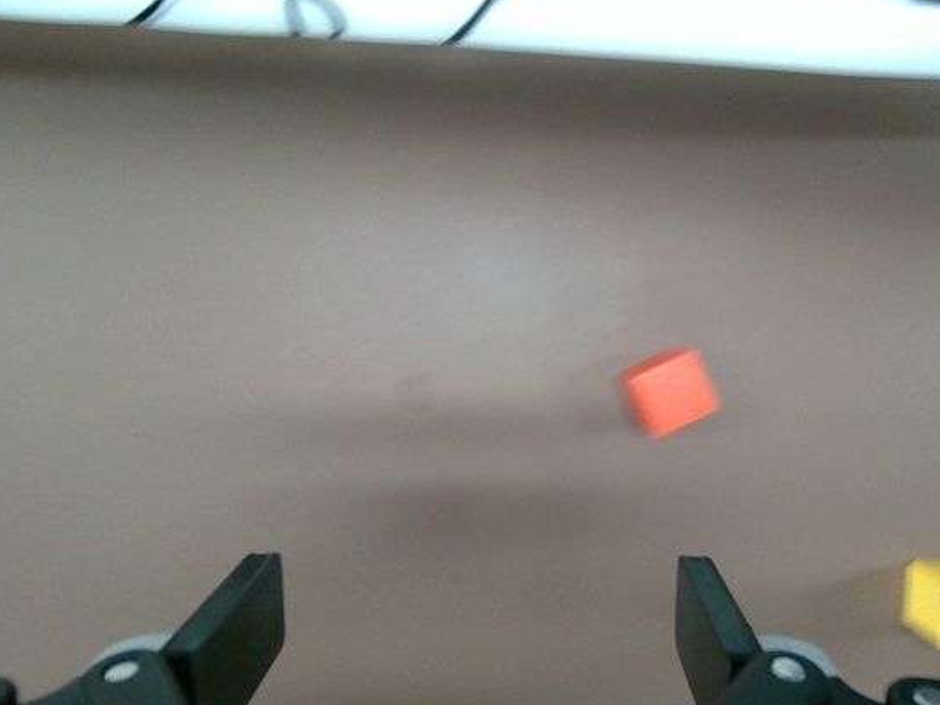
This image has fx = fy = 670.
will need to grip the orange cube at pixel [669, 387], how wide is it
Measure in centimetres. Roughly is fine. 6
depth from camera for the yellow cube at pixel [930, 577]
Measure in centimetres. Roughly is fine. 53
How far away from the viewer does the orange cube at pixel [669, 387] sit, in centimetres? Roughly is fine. 49
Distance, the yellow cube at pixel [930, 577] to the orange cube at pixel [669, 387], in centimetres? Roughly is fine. 27
